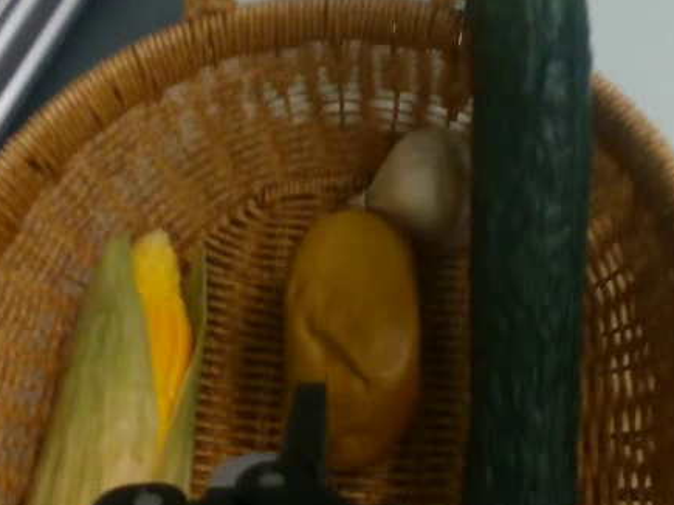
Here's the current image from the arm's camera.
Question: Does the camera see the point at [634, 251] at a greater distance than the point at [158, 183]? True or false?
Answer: False.

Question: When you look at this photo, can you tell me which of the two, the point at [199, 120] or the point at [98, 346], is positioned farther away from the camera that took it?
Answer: The point at [199, 120] is the more distant one.

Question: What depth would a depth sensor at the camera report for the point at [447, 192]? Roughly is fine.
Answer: Maybe 33 cm.

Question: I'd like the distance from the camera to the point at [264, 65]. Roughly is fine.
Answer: Roughly 37 cm.

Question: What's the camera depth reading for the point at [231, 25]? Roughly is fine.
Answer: Estimated at 35 cm.

